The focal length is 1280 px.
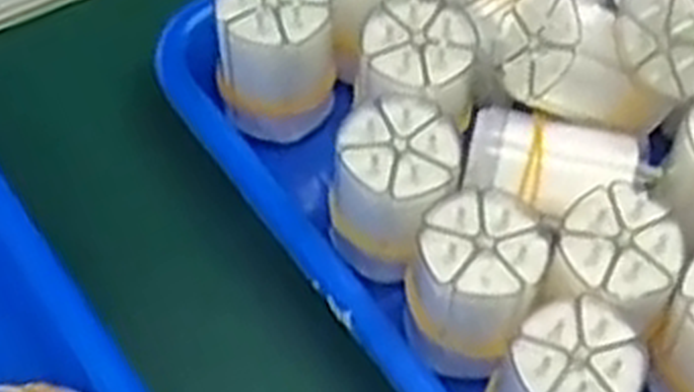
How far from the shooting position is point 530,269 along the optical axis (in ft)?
1.223

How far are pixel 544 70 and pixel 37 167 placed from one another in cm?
19.2

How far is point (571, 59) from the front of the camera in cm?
40.5

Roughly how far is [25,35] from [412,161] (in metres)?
0.181

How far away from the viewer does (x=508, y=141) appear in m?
0.420

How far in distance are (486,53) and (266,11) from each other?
0.248 ft

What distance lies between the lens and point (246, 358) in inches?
17.46

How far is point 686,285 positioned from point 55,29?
0.263 meters

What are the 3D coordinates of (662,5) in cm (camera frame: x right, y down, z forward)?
(9.8, -5.9, 39.3)

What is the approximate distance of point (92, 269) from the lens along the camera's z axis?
464 mm

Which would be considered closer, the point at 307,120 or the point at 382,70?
the point at 382,70

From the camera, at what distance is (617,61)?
1.350 ft

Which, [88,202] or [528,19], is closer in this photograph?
[528,19]

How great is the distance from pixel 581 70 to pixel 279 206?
0.358 feet

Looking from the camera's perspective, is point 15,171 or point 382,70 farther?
point 15,171

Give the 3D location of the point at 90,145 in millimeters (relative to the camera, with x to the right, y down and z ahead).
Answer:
(-97, -19, 485)

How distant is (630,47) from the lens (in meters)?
0.408

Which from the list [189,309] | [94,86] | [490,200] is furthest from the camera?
[94,86]

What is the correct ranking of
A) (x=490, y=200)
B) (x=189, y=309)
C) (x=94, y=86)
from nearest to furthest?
1. (x=490, y=200)
2. (x=189, y=309)
3. (x=94, y=86)

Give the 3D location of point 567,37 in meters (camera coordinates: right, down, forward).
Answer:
(0.071, -0.051, 0.406)

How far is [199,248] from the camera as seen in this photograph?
467 millimetres

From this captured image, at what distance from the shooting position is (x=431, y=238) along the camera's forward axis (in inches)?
14.81

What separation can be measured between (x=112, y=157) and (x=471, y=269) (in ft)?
0.559
